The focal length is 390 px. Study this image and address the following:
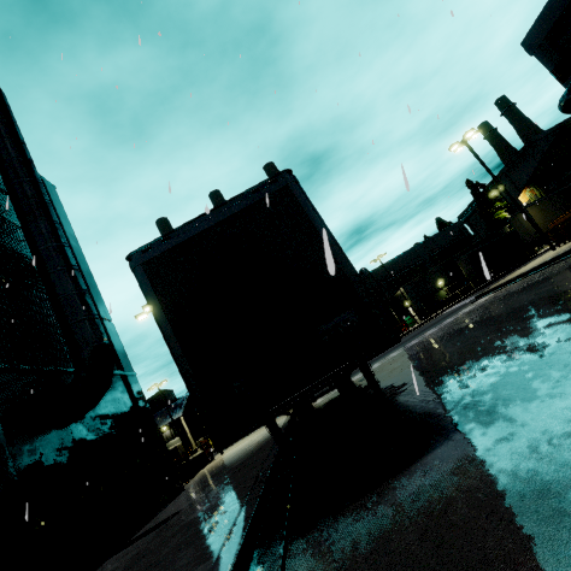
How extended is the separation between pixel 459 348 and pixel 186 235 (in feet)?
27.8

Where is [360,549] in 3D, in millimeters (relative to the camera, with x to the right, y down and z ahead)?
(629, 2170, 3311)

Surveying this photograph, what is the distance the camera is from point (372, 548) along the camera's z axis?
321 cm

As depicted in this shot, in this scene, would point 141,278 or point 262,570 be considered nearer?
point 262,570

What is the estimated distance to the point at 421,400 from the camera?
7.31 m

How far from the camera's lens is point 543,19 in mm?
19014

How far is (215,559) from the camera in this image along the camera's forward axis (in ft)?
14.5

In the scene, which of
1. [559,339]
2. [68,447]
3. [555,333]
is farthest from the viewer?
[68,447]

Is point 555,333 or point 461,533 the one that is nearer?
point 461,533

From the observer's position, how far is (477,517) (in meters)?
2.74

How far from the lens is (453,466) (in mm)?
3746

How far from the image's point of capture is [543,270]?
18.9 metres

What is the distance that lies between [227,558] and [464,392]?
4.06 meters

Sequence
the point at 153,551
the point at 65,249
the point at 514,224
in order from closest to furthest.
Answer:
the point at 153,551 < the point at 65,249 < the point at 514,224

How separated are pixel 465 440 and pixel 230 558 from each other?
2700mm

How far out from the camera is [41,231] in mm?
11459

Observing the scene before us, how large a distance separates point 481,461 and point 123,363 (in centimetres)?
1495

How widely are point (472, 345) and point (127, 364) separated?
1301cm

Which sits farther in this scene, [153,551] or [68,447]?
[68,447]

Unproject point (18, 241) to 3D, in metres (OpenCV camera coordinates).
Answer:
(-9.07, -1.55, 13.35)

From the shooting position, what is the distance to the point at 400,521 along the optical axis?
337 centimetres

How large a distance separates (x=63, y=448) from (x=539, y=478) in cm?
1090

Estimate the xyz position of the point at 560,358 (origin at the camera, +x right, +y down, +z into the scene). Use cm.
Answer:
(350, 91, 486)
